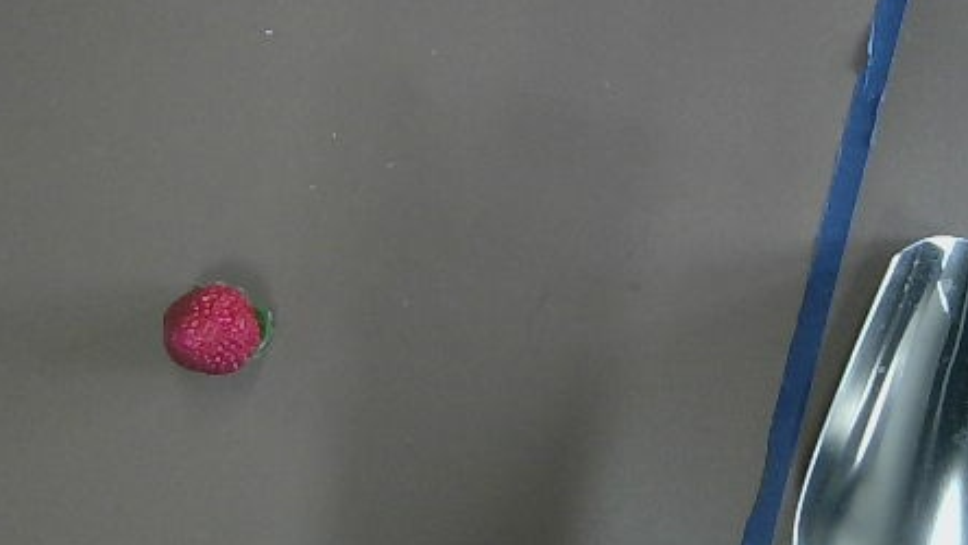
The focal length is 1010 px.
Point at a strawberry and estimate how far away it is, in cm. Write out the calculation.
Position in the image: (214, 330)
Edge pixels: (167, 313), (266, 346)
Size in pixels = sqrt((266 - 167)^2 + (346 - 313)^2) = 104 px
Physical size ≈ 3.5 cm
Depth = focal length * physical size / size in pixels = 1010 * 3.5 / 104 = 34.0 cm
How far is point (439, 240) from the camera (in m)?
0.361
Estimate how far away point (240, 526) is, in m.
0.363
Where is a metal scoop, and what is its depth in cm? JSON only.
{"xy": [962, 509], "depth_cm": 32.7}
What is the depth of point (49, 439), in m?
0.369
